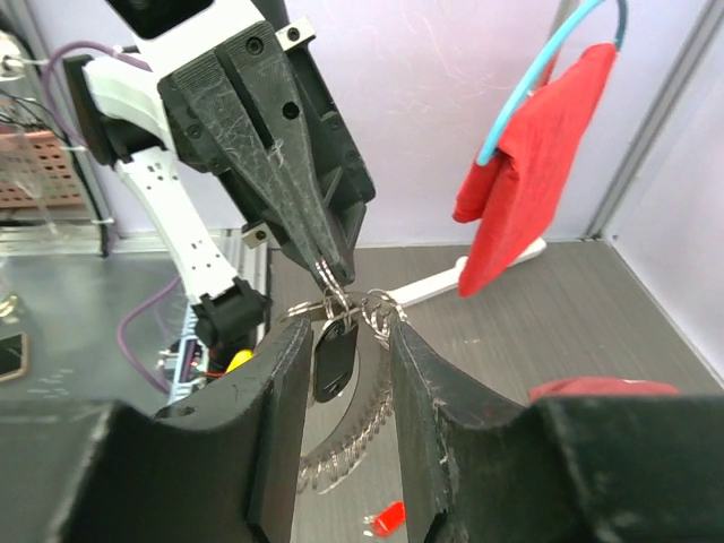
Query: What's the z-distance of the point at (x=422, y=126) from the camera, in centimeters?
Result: That's 78.1 centimeters.
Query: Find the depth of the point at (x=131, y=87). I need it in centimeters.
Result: The depth is 41.3 centimeters.
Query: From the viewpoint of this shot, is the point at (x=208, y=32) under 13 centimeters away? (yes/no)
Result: No.
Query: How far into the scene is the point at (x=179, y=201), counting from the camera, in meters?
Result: 0.540 meters, roughly.
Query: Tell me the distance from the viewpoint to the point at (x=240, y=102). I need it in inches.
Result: About 7.6 inches.
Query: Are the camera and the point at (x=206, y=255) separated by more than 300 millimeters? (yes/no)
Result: Yes.
